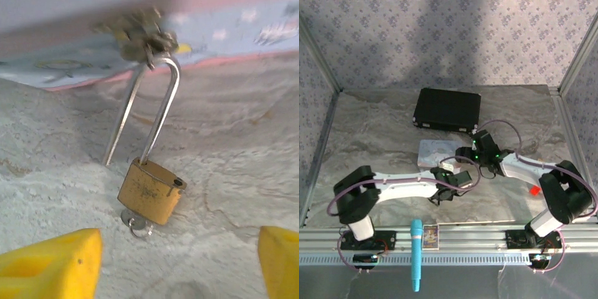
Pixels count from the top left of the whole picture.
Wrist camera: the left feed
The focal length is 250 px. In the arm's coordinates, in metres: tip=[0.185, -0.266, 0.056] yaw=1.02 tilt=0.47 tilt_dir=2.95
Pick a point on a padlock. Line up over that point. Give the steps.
Padlock: at (151, 197)
Spot straight below the gripper: (192, 211)
Gap right in the image ≈ -0.019 m
Gap up in the image ≈ 0.010 m
Image right, in the arm's axes = (cos(yaw), sin(yaw)) = (cos(1.02), sin(1.02)) = (0.523, 0.852)
Image up, in the arm's axes = (-sin(yaw), cos(yaw)) = (-0.852, 0.523)
Move = gap right × image right + gap up × image up = -0.019 × (0.523, 0.852) + 0.010 × (-0.852, 0.523) = (-0.018, -0.011) m
Target = tip + move = (0.185, -0.266) + (-0.018, -0.011) = (0.167, -0.277) m
Length of the move = √((-0.018)² + (-0.011)²) = 0.021 m
Lined up before the move (within 0.02 m)? 0.021 ≥ 0.02, so no
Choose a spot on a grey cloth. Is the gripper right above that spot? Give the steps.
Grey cloth: at (273, 154)
Spot straight below the gripper: (192, 211)
Gap right in the image ≈ 0.042 m
Gap up in the image ≈ 0.031 m
Image right, in the arm's axes = (cos(yaw), sin(yaw)) = (cos(1.02), sin(1.02)) = (0.523, 0.852)
Image up, in the arm's axes = (-sin(yaw), cos(yaw)) = (-0.852, 0.523)
Move = gap right × image right + gap up × image up = 0.042 × (0.523, 0.852) + 0.031 × (-0.852, 0.523) = (-0.004, 0.052) m
Target = tip + move = (0.185, -0.266) + (-0.004, 0.052) = (0.181, -0.214) m
Length of the move = √((-0.004)² + 0.052²) = 0.052 m
Lined up (within 0.02 m)? 0.052 ≥ 0.02, so no
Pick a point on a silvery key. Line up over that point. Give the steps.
Silvery key: at (136, 223)
Spot straight below the gripper: (192, 211)
Gap right in the image ≈ -0.032 m
Gap up in the image ≈ -0.009 m
Image right, in the arm's axes = (cos(yaw), sin(yaw)) = (cos(1.02), sin(1.02)) = (0.523, 0.852)
Image up, in the arm's axes = (-sin(yaw), cos(yaw)) = (-0.852, 0.523)
Move = gap right × image right + gap up × image up = -0.032 × (0.523, 0.852) + (-0.009) × (-0.852, 0.523) = (-0.009, -0.032) m
Target = tip + move = (0.185, -0.266) + (-0.009, -0.032) = (0.176, -0.298) m
Length of the move = √((-0.009)² + (-0.032)²) = 0.033 m
Lined up before the move (within 0.02 m)? 0.033 ≥ 0.02, so no
